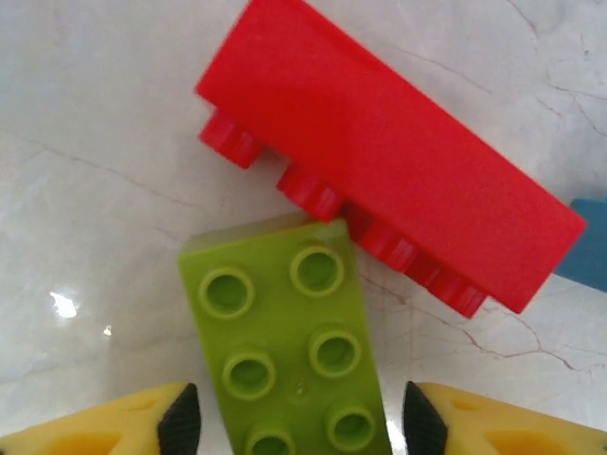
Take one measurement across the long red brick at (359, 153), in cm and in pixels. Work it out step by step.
Actual span ≈ 6.5 cm
Endpoints: (222, 46), (536, 290)
Apparent span = √((536 − 222)² + (290 − 46)²) = 398 px
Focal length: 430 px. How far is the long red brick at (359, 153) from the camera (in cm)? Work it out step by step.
Depth = focal length × actual span / apparent span = 430 × 6.5 / 398 = 7.0 cm
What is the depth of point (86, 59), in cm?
8.4
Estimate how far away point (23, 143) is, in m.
0.086
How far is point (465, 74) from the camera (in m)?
0.094
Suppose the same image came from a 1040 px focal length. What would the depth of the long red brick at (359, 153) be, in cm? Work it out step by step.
Depth = focal length × actual span / apparent span = 1040 × 6.5 / 398 = 17.0 cm
